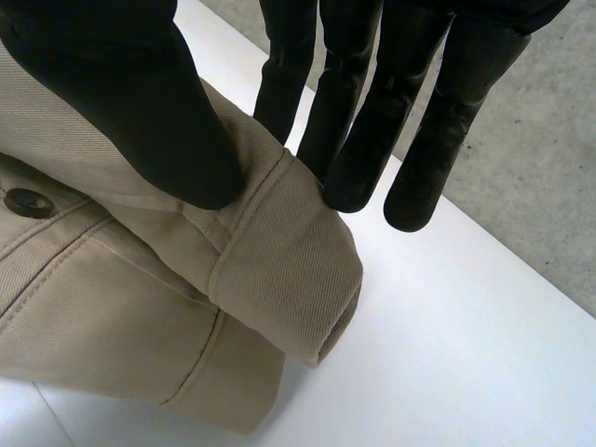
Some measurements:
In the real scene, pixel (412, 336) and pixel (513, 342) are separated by 0.125m, point to point.
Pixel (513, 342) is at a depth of 0.395m.
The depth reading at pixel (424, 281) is 0.421m.
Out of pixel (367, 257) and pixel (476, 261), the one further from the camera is pixel (476, 261).
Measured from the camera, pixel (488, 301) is 0.431m away.
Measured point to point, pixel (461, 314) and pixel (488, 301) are 0.053m apart.
